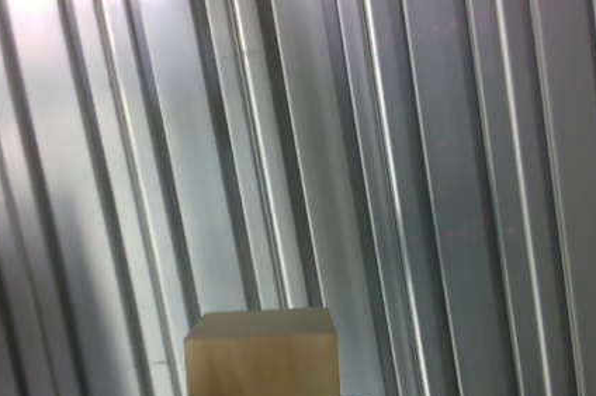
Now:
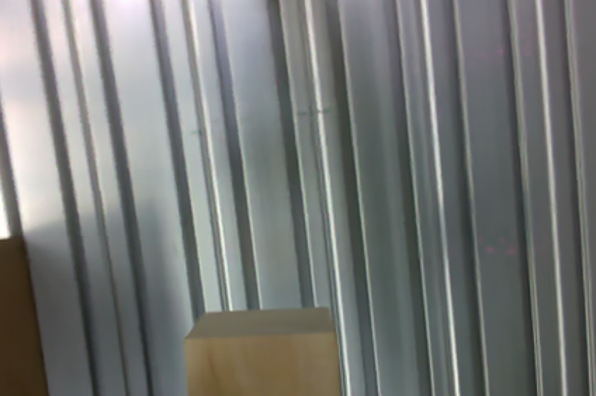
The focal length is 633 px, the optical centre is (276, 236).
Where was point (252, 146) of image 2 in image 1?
[172, 102]
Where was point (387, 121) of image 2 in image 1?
[323, 64]
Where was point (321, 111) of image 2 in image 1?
[247, 54]
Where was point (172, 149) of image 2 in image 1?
[83, 111]
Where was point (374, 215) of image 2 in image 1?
[316, 172]
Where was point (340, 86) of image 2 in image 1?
[267, 27]
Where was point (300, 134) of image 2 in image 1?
[225, 85]
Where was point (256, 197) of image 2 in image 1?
[181, 159]
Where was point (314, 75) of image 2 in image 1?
[236, 16]
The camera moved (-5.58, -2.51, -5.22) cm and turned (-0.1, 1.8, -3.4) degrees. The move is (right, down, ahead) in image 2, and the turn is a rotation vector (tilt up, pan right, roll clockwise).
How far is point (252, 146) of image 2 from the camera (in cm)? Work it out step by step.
Match in image 1: (172, 102)
Lens distortion: small
Without the rotation = (172, 102) rotated by (0.1, -1.8, 3.4) degrees = (160, 94)
Disparity in x = 160 - 252 = -92 px
Pixels from centre = 160 - 276 = -116 px
Depth = (focal length × move right - pixels from centre × move ahead) / disparity = (633 × (-5.58) - (-116) × (-5.22)) / (-92) = (-3532.14 - 605.52) / (-92) = -4137.66 / (-92) = 45.0 cm
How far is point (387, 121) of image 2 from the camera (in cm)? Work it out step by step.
Match in image 1: (323, 64)
Lens distortion: small
Without the rotation = (323, 64) rotated by (0.1, -1.8, 3.4) degrees = (313, 66)
Disparity in x = 313 - 387 = -74 px
Pixels from centre = 313 - 276 = 37 px
Depth = (focal length × move right - pixels from centre × move ahead) / disparity = (633 × (-5.58) - 37 × (-5.22)) / (-74) = (-3532.14 - (-193.14)) / (-74) = -3339 / (-74) = 45.1 cm
